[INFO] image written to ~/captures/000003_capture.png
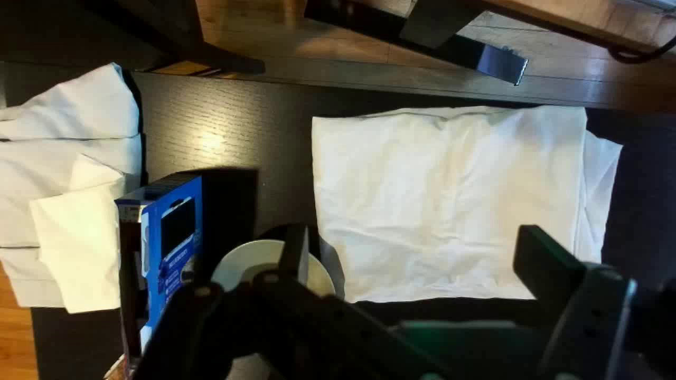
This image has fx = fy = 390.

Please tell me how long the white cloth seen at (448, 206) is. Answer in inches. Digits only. 14.6
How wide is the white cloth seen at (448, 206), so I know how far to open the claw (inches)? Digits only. 9.7
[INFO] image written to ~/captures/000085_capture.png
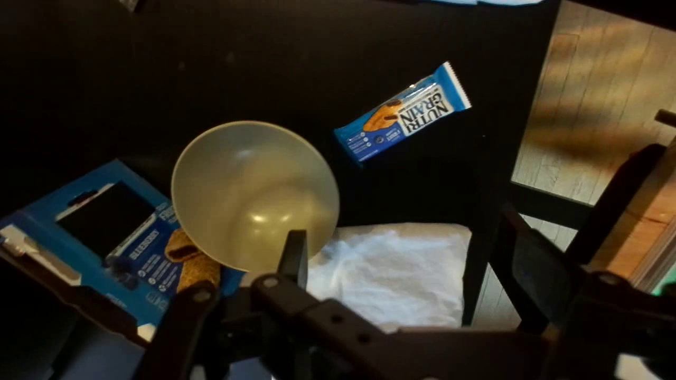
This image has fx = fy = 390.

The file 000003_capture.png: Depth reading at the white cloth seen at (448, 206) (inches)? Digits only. 19.5
